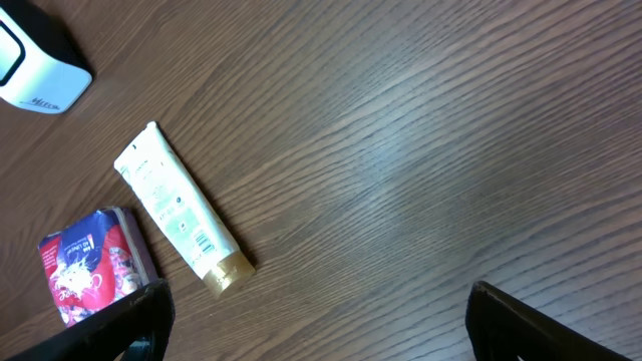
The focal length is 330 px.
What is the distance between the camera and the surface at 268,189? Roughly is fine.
From the lens, the surface at 268,189 is about 343mm away.
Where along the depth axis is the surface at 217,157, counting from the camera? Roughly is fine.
In camera coordinates, the surface at 217,157 has a depth of 361mm.
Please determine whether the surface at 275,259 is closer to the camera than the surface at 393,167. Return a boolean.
False
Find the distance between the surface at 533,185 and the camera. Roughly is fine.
The scene depth at the surface at 533,185 is 262mm.
